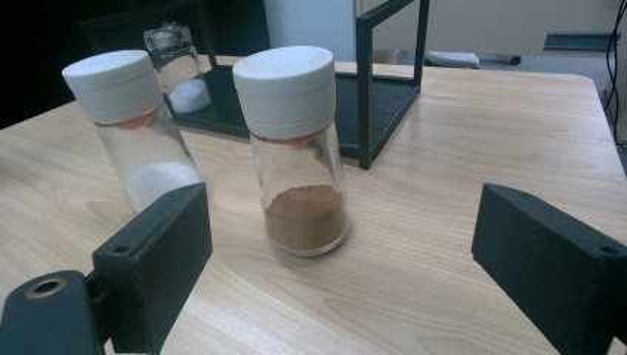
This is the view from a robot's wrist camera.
Depth order question: does the spot at pixel <428, 339> come after the spot at pixel <120, 318> going away from the camera?
yes
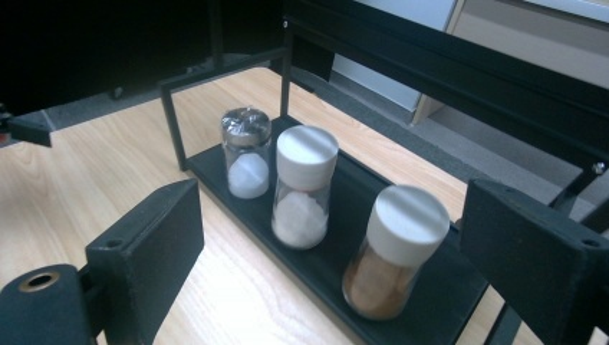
Depth order question: does the spot at pixel <285, 328> come after the spot at pixel <591, 118> going away from the camera?
yes
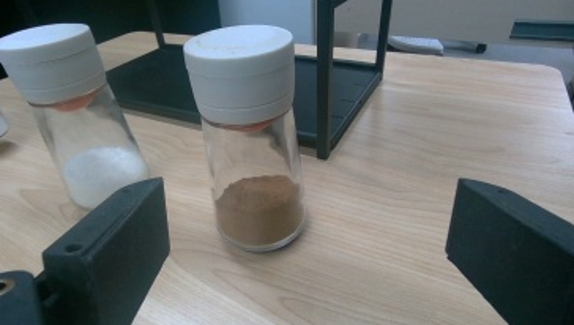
Depth order question: does the spot at pixel <112, 117> come after the spot at pixel <59, 180> going away from the camera?
no
